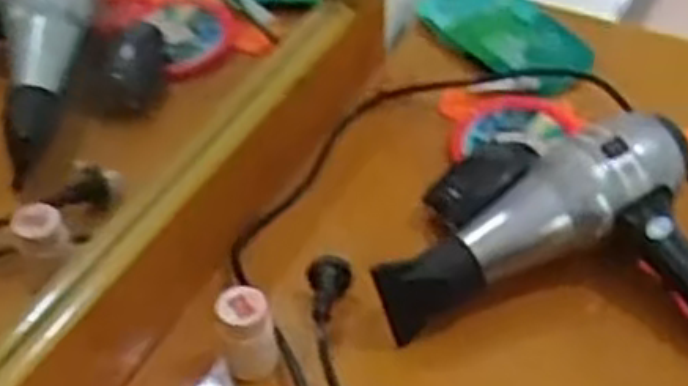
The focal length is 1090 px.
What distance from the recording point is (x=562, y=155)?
798mm

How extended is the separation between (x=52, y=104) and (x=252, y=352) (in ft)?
1.00

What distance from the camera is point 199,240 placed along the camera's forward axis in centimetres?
85.3

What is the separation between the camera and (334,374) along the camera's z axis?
2.431ft

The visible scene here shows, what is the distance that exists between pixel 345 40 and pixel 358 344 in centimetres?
24.4

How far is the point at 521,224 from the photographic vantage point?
0.78m

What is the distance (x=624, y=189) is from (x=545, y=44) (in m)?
0.22

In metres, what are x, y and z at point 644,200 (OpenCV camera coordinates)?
(0.212, 0.005, 0.763)

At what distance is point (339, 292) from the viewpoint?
79.6cm

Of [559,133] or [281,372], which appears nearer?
[281,372]

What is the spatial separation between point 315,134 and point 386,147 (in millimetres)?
61

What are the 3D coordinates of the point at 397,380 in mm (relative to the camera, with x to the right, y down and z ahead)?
(37, 128, 741)

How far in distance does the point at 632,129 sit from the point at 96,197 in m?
0.42

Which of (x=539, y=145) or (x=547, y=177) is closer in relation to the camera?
(x=547, y=177)

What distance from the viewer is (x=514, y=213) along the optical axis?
0.78m

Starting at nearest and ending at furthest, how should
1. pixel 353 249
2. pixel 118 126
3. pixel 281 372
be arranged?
pixel 281 372 → pixel 353 249 → pixel 118 126

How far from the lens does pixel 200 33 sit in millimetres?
1016

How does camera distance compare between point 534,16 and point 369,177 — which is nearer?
point 369,177

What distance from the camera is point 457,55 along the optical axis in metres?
0.97

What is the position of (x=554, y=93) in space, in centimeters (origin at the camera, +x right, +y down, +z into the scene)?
(17.8, -8.4, 91.6)

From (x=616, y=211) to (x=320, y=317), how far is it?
0.22 m

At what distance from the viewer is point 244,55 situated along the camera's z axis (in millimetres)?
988

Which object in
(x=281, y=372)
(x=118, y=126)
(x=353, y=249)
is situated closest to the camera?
(x=281, y=372)
